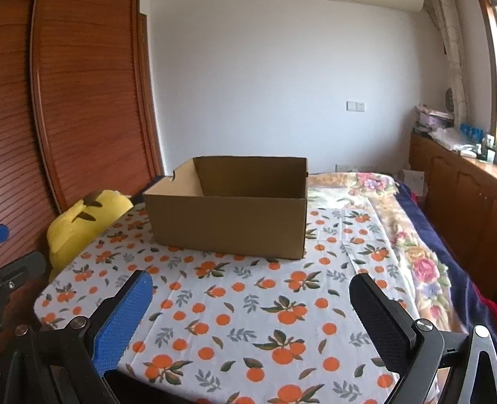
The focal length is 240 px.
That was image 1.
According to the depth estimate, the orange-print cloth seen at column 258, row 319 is 30.4 centimeters from the camera.
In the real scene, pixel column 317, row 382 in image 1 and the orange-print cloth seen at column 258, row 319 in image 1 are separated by 12.4 centimeters, point to point.
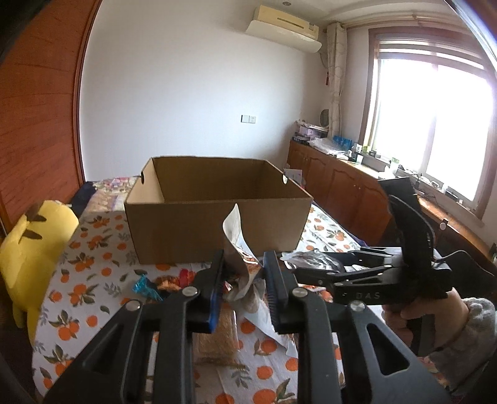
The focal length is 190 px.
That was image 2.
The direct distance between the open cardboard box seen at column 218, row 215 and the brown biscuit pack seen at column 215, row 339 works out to 16.6 centimeters.
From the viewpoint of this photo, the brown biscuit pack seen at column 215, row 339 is 17.0 centimeters away.
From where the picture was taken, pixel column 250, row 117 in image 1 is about 208.0 centimeters away.
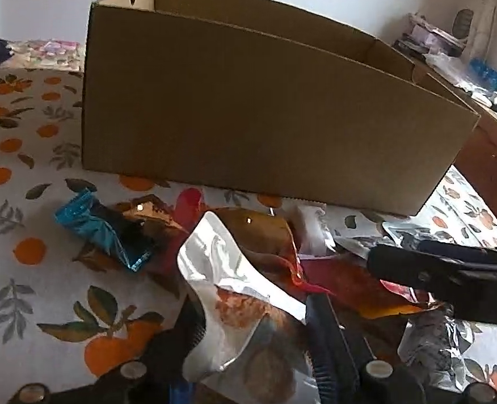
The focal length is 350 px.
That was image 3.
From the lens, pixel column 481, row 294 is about 11.4 centimeters away.
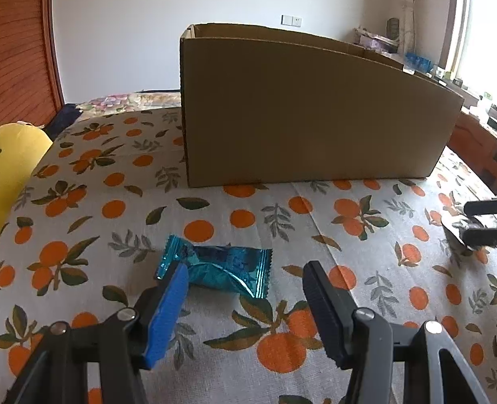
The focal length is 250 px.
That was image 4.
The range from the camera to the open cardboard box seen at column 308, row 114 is 17.3 centimeters.
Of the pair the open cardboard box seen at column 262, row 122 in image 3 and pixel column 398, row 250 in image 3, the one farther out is the open cardboard box seen at column 262, row 122 in image 3.
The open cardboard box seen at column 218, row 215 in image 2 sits 27.0 centimeters from the camera.
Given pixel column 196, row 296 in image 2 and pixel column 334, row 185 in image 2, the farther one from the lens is pixel column 334, row 185 in image 2.
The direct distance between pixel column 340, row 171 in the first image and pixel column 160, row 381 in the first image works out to 220.9 centimeters.
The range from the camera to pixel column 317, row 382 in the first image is 20.7 centimeters.
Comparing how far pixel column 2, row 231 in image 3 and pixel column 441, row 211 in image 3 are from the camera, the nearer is pixel column 2, row 231 in image 3.
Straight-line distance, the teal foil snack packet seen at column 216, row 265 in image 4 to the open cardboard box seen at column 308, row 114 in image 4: 12.5 centimeters.
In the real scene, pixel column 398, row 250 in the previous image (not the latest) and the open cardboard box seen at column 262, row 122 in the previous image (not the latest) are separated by 11.8 centimeters, point to point.
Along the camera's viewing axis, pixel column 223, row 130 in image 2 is 195.0 centimeters out.
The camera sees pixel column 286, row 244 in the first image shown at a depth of 40.2 centimeters.
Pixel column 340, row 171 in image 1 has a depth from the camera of 212.6 centimeters.
